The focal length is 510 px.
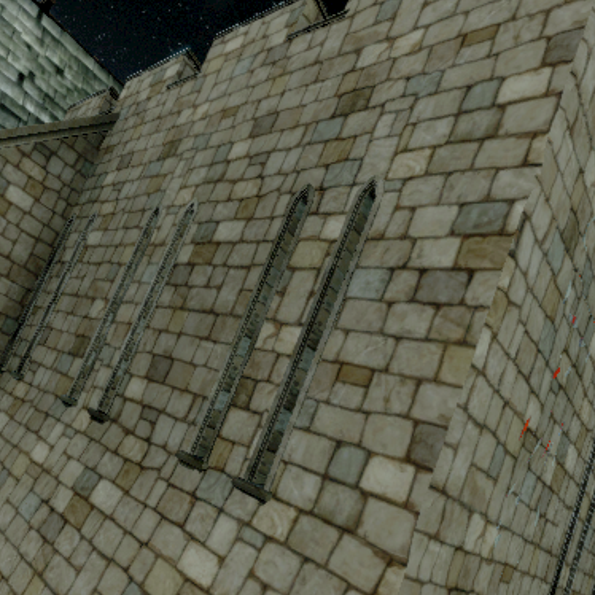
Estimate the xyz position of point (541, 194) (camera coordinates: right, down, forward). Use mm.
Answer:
(2101, -855, 5018)

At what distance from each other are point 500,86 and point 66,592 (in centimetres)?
709

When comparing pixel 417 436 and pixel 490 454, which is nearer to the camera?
pixel 417 436

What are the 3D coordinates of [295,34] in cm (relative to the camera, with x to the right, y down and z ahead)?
(-11, -398, 854)

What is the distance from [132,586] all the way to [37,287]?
24.4 feet

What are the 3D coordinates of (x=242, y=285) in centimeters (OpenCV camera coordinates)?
(-72, -13, 649)

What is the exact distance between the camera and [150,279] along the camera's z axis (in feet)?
25.6

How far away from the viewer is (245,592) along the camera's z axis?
4.23 m

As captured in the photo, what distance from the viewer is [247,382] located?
5637mm

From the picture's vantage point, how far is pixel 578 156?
5663mm

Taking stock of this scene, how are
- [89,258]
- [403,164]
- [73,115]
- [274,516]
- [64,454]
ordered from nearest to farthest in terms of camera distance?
[274,516] → [403,164] → [64,454] → [89,258] → [73,115]

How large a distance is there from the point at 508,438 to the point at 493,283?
1.62m

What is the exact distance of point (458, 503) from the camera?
14.7ft

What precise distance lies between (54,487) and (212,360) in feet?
9.78

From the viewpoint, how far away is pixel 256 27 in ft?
31.1

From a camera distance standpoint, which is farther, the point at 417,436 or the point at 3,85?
the point at 3,85

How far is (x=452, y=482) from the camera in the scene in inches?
169

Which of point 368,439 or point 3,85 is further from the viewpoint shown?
point 3,85

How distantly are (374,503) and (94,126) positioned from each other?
1031cm

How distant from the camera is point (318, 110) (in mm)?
7261

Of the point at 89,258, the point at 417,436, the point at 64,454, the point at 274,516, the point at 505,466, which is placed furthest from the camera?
the point at 89,258

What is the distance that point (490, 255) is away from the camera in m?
4.77

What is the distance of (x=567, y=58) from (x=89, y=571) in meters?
7.07
